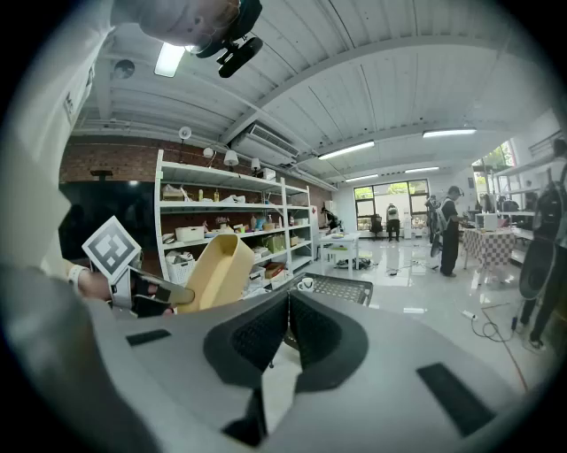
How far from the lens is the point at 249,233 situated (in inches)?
72.26

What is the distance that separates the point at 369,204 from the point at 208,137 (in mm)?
6081

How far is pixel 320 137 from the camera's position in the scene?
2548 mm

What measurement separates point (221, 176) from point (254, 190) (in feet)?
3.470

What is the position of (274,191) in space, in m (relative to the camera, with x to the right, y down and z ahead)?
(-0.294, -0.783, 2.985)

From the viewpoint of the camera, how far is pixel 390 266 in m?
2.385

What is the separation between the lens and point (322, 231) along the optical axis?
4.180 metres

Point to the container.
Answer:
(217,270)

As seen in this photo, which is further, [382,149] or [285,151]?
[382,149]

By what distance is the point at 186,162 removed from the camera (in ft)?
5.607

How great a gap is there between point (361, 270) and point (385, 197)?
169.55 inches

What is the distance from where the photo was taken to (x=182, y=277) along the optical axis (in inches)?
45.13

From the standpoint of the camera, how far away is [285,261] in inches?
123.06

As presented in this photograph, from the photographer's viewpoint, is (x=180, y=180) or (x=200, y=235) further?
(x=180, y=180)

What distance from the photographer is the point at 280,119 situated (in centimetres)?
192.8

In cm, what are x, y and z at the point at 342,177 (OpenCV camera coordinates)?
(224.9, -196.8, 502.5)

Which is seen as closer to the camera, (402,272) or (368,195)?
(402,272)

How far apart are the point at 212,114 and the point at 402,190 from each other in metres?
6.864
